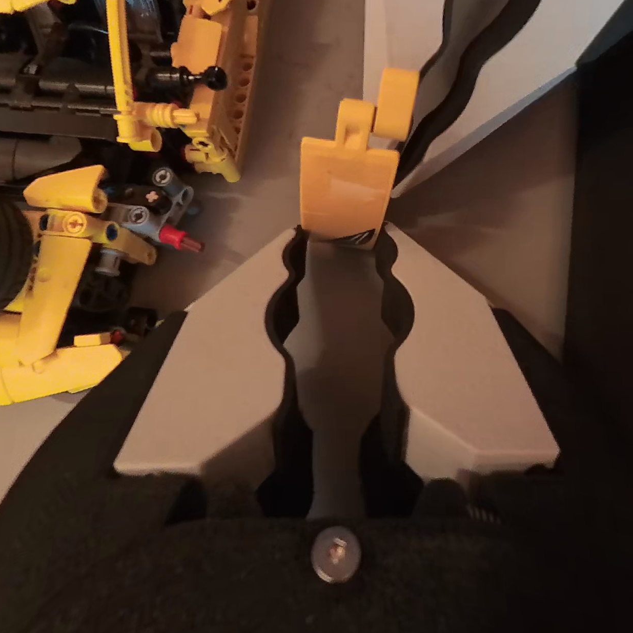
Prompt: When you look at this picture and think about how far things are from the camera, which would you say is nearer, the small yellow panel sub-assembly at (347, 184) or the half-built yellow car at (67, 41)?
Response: the small yellow panel sub-assembly

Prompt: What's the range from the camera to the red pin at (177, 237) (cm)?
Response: 14.7 cm

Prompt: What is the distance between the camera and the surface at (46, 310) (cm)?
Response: 12.8 cm

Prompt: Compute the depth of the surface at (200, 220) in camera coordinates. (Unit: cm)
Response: 16.8 cm

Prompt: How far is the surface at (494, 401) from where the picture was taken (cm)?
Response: 7.4 cm

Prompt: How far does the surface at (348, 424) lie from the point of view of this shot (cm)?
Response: 14.9 cm

